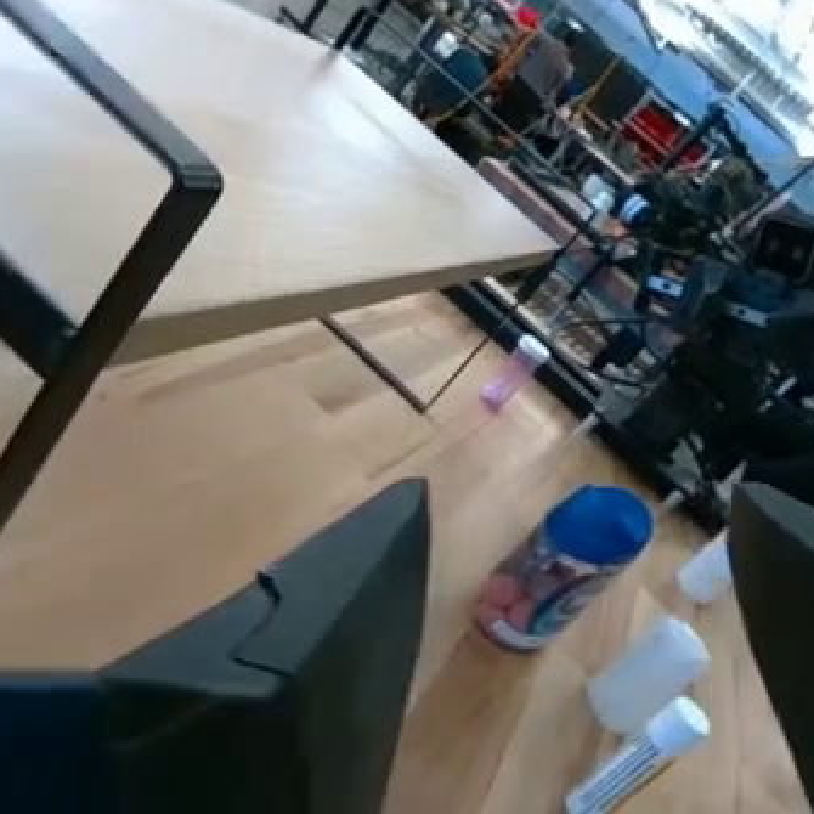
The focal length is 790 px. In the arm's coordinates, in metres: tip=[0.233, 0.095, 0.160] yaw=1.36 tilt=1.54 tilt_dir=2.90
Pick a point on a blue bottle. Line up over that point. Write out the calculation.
Blue bottle: pixel (567, 569)
Going straight down, the gripper lands: below the image
Gap right in the image ≈ 0.111 m
Gap up in the image ≈ 0.216 m
Image right, in the arm's axes = (cos(yaw), sin(yaw)) = (cos(1.36), sin(1.36)) = (0.209, 0.978)
Image up, in the arm's axes = (-sin(yaw), cos(yaw)) = (-0.978, 0.209)
Move = gap right × image right + gap up × image up = 0.111 × (0.209, 0.978) + 0.216 × (-0.978, 0.209) = (-0.188, 0.154) m
New position = tip + move = (0.233, 0.095) + (-0.188, 0.154) = (0.045, 0.249) m
Distance to move = √((-0.188)² + 0.154²) = 0.243 m
Lined up before moving (within 0.02 m)? 0.243 ≥ 0.02, so no
